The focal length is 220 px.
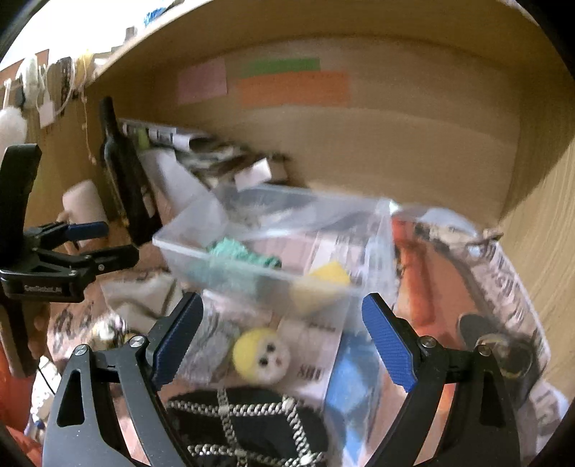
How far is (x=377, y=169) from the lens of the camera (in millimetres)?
343

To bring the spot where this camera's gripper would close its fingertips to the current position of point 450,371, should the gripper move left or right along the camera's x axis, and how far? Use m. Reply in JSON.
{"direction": "right", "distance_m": 0.058}

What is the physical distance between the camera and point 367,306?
0.346ft

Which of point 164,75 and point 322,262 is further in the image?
point 164,75

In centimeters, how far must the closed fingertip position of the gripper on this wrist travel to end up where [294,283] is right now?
5.2

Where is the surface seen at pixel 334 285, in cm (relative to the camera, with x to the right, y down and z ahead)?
(4.2, 3.8, 17.0)

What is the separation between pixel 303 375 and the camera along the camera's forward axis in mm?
170

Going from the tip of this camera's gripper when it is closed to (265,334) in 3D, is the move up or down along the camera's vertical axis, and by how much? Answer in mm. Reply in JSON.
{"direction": "down", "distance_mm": 42}

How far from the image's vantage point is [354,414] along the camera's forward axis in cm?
13.1

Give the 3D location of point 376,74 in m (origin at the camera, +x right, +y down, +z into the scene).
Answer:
(0.147, -0.253, 0.252)

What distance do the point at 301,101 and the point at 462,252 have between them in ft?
1.29

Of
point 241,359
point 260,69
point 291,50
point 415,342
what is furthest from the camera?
point 260,69

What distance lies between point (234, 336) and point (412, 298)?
21.1 centimetres

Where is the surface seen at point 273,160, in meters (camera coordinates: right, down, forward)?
(-0.015, -0.136, 0.376)

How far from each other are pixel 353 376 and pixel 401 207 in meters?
0.30

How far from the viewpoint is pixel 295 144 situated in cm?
38.1

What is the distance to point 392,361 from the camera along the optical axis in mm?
71

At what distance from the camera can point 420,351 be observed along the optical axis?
62 millimetres

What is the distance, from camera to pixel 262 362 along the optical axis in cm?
14.9

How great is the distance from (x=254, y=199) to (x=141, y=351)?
0.32 meters

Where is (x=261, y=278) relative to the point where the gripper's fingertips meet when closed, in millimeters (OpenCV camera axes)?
(-19, -1, 64)

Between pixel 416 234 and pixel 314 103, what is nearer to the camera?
pixel 314 103

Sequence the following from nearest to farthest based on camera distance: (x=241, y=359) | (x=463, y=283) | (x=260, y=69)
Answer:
1. (x=241, y=359)
2. (x=463, y=283)
3. (x=260, y=69)

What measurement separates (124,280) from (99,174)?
0.26 meters

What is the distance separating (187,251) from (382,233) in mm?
226

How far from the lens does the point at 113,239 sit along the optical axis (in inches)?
13.94

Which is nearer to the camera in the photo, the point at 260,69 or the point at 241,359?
the point at 241,359
